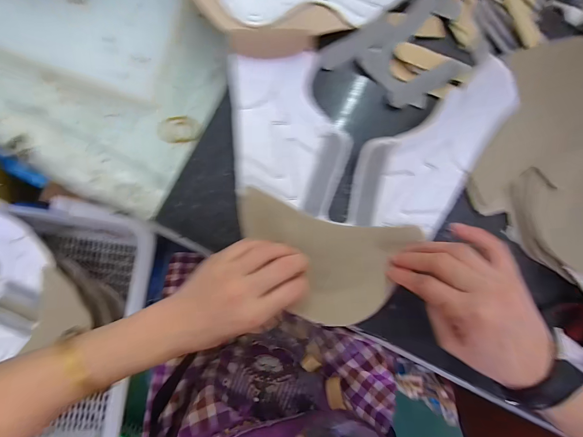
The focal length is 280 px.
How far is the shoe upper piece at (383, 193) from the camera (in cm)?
26.1
